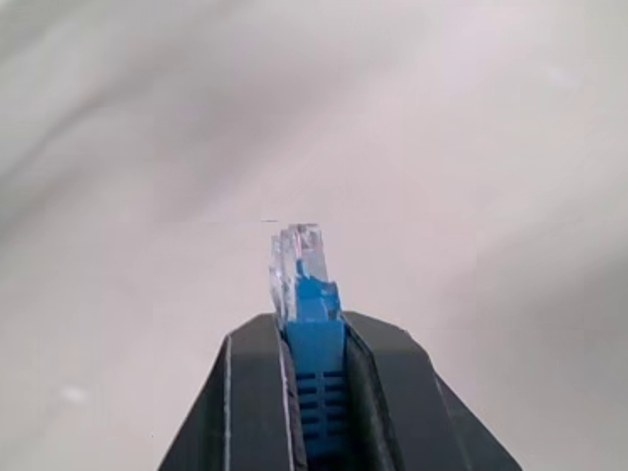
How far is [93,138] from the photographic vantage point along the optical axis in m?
0.286

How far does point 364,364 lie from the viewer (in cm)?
7.8

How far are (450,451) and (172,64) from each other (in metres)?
0.257

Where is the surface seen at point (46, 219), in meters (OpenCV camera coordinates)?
(-0.112, -0.007, 0.270)

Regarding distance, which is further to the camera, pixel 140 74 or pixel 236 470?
pixel 140 74

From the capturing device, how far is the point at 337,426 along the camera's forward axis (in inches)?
3.09

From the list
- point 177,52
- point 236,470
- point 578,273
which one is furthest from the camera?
point 177,52

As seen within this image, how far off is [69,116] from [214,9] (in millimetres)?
82

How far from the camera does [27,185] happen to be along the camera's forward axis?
0.289m

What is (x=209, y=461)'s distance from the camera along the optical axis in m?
0.062

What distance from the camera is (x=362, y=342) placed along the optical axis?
3.19 inches

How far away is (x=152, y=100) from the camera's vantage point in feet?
0.927

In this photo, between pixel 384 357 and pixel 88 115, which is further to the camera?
pixel 88 115

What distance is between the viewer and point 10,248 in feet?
0.888

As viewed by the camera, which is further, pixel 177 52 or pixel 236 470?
pixel 177 52

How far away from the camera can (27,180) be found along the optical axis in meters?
0.292

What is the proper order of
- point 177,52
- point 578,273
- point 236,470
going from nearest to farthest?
point 236,470, point 578,273, point 177,52

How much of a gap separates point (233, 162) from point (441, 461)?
0.185 m

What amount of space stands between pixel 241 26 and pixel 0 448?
190mm

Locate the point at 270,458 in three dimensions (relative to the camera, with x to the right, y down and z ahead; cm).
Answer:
(-0.4, 2.1, 6.2)

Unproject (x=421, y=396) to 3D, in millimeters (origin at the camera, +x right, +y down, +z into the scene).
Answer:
(12, 17, 71)

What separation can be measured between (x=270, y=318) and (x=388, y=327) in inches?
0.60
